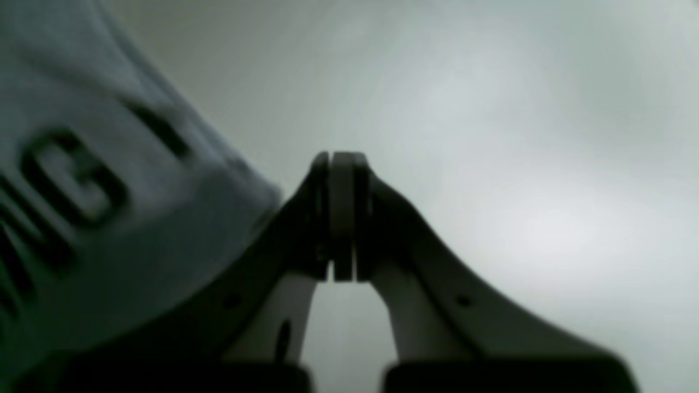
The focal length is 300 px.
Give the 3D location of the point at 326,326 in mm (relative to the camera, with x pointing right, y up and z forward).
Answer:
(-11, -60, 138)

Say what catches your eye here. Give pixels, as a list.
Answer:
- printed cloth (109, 218)

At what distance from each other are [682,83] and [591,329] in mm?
158

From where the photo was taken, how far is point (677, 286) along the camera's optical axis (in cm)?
17.1

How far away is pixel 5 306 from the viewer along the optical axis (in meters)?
0.122

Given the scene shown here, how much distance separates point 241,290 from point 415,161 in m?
0.109

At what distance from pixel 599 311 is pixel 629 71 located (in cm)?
13.8

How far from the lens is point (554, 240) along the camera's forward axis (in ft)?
0.518

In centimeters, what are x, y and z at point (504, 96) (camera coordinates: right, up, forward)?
(8.1, 5.3, 15.6)

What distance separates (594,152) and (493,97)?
6.7 cm

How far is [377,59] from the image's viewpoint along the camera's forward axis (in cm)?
14.8

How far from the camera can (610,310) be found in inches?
6.41

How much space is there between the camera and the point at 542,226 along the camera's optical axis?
0.157 m

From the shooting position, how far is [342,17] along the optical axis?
0.485 ft

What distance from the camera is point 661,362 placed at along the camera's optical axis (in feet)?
0.551
